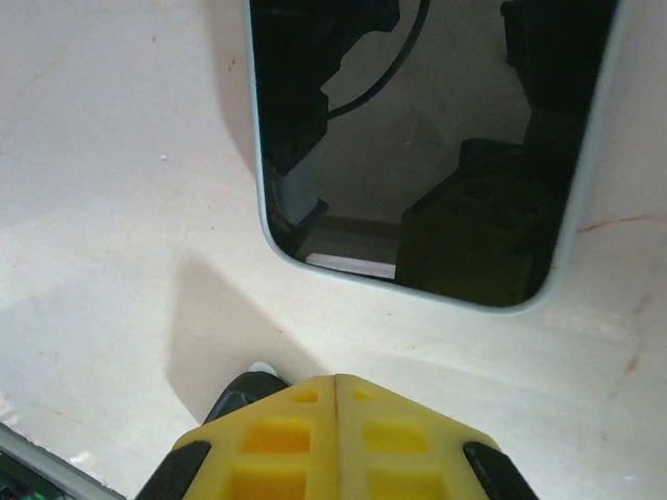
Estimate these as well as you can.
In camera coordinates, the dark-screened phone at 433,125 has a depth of 4 in.
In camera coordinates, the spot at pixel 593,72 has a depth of 3 in.
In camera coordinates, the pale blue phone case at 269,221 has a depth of 5 in.
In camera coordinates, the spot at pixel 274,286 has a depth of 5 in.
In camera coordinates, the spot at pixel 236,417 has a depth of 3 in.
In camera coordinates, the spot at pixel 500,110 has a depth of 3 in.
